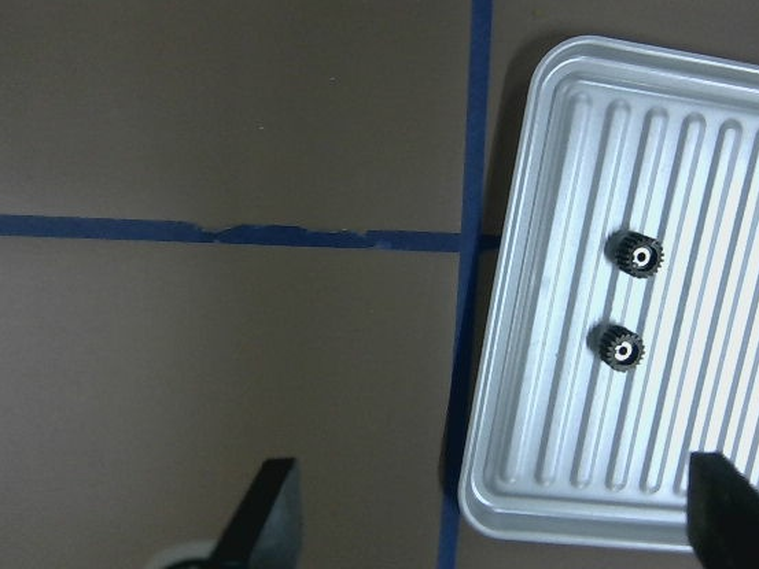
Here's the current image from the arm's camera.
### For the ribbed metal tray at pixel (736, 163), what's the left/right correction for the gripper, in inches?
right: 5.4 inches

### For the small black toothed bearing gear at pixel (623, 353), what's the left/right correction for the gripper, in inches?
right: 3.2 inches

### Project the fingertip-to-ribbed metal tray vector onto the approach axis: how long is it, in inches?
7.0 inches

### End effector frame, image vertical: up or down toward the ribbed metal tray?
up

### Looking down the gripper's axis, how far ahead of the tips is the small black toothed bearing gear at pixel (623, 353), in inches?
6.7 inches

